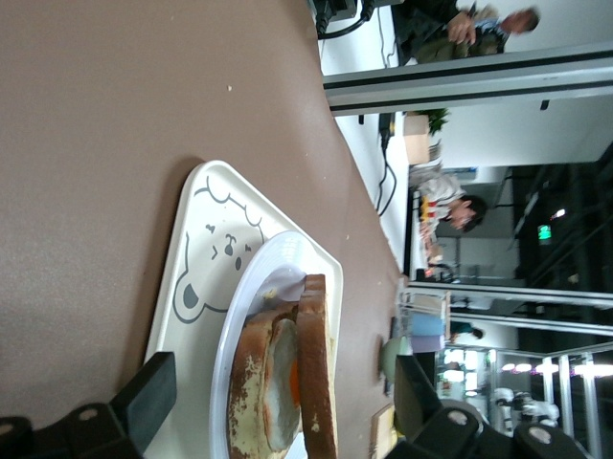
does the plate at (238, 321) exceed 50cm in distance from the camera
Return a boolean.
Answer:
false
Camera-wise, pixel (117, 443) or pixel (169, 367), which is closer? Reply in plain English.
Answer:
In the depth comparison of pixel (117, 443) and pixel (169, 367), the closer one is pixel (117, 443).
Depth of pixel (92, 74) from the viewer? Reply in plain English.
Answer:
The camera sees pixel (92, 74) at a depth of 18.0cm.
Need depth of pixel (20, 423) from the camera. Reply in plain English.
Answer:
The estimated depth of pixel (20, 423) from the camera is 10.0cm.
